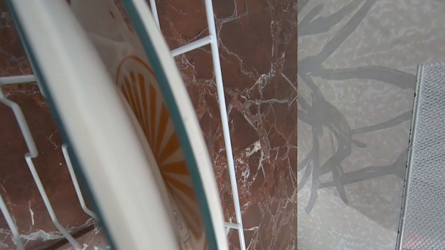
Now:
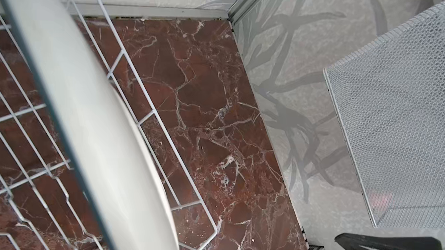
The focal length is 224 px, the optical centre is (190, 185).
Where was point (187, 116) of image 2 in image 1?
[224, 69]
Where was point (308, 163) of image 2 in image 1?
[326, 172]
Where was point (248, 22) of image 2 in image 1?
out of view
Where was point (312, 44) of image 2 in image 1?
[393, 27]
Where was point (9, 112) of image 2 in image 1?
out of view
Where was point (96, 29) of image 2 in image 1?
out of view
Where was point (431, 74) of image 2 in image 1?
out of view
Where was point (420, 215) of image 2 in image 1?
out of view
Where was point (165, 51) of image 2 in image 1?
out of view
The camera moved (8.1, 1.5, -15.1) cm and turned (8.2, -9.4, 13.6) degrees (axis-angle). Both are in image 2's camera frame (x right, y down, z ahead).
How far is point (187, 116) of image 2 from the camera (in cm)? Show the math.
Same point in image 1: (224, 69)
Lens distortion: small, but non-square pixels can throw off triangulation
Depth by eye: about 49.9 cm
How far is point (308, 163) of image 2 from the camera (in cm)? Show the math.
Same point in image 1: (326, 172)
Lens distortion: small
Corrected for the turn = (326, 172) rotated by (-8.2, 9.4, -13.6) degrees = (376, 164)
Parallax in x = 376 - 308 = 68 px
Pixels from centre = 376 - 190 = 186 px
Depth = (focal length * move right - pixels from centre * move ahead) / parallax = (224 * 8.1 - 186 * (-15.1)) / 68 = (1814.4 - (-2808.6)) / 68 = 4623 / 68 = 68.0 cm
